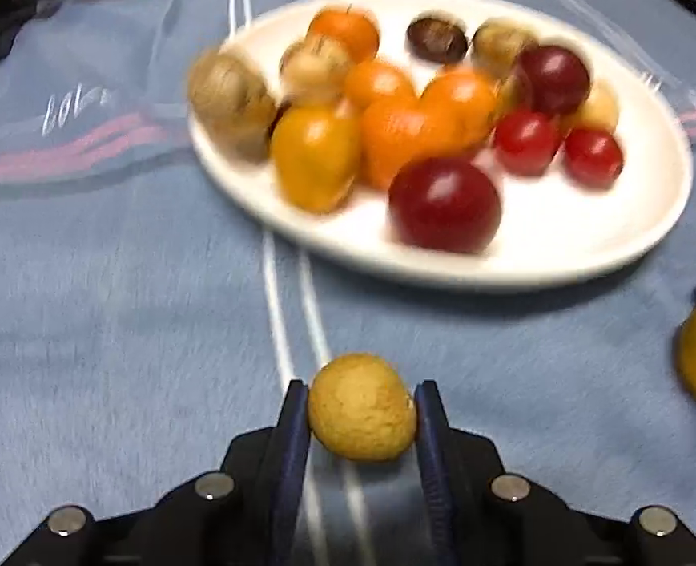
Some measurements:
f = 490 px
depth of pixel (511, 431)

Around 15.1 centimeters

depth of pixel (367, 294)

Around 18.5 centimeters

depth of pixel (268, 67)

Around 26.1 centimeters

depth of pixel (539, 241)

Around 19.7 centimeters

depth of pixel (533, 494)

Around 7.5 centimeters

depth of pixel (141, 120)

Around 24.1 centimeters

